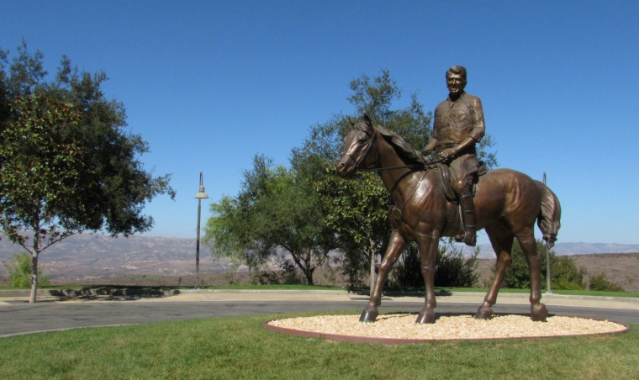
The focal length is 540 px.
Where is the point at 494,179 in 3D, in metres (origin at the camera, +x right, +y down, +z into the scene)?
(3.03, -0.18, 9.34)

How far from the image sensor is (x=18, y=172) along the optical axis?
20.1 meters

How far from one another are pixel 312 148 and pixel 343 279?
31.5ft

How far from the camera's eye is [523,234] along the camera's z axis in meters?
9.51

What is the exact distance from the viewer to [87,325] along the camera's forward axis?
41.2 feet

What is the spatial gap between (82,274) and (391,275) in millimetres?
48679

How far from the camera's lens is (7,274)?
3177 centimetres

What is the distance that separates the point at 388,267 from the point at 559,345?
9.36 ft

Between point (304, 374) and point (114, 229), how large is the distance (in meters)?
21.6

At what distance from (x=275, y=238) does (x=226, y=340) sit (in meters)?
23.4

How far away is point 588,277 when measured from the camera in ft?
126

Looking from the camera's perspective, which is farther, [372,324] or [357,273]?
[357,273]

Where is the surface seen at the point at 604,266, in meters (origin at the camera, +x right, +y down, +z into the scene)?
(24.05, 6.50, 45.62)

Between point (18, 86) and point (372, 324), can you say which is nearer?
point (372, 324)

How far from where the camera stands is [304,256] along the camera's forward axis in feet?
111

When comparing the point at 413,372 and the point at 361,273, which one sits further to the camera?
the point at 361,273

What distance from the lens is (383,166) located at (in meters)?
8.90

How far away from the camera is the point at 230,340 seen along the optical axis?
784cm

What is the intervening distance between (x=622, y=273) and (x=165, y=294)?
117 feet

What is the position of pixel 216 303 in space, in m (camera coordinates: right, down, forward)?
(-3.93, 4.32, 20.61)

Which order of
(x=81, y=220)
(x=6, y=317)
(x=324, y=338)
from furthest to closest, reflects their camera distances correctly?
(x=81, y=220), (x=6, y=317), (x=324, y=338)

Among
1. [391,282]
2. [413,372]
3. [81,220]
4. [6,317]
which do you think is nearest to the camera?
[413,372]

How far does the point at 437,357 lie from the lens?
21.5 feet
